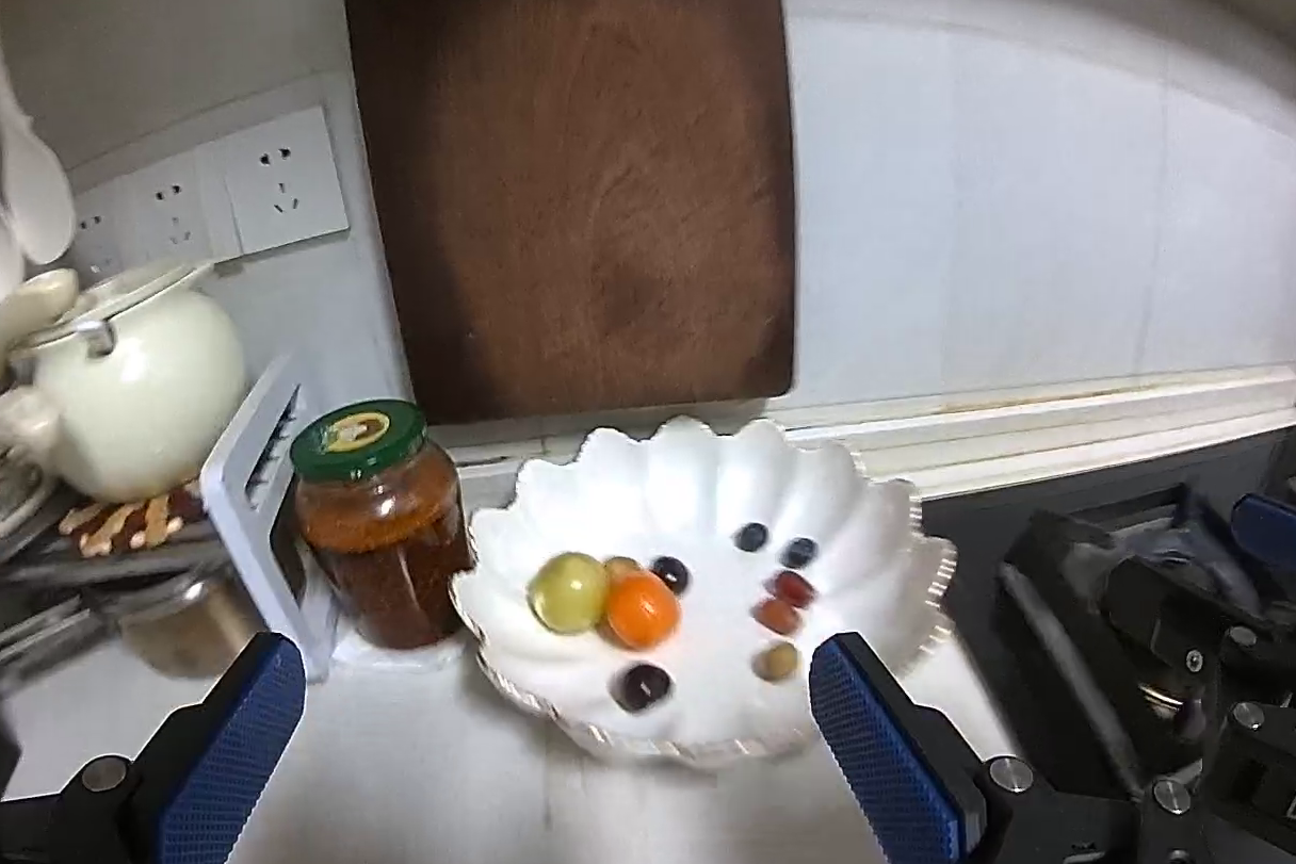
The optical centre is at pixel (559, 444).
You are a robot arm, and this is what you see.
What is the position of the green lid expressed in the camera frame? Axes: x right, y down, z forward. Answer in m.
(-0.109, -0.005, 0.355)

